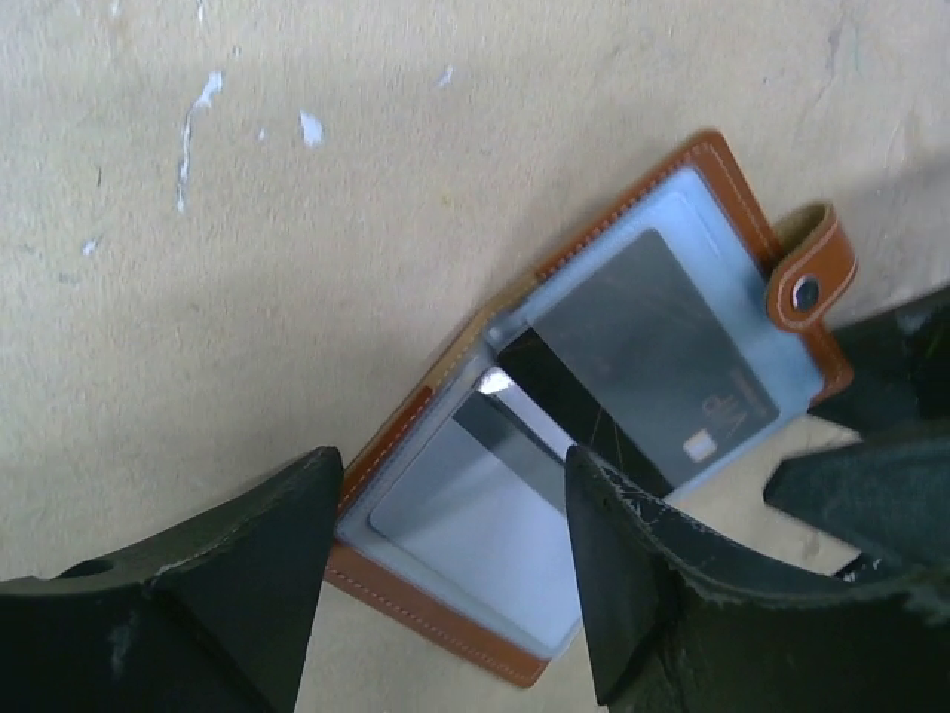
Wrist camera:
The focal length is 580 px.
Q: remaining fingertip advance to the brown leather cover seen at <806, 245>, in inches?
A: 2.1
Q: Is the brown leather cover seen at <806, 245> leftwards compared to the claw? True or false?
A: false
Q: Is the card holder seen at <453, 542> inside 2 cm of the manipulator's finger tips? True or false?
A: false
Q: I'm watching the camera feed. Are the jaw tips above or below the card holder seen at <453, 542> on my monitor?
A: above
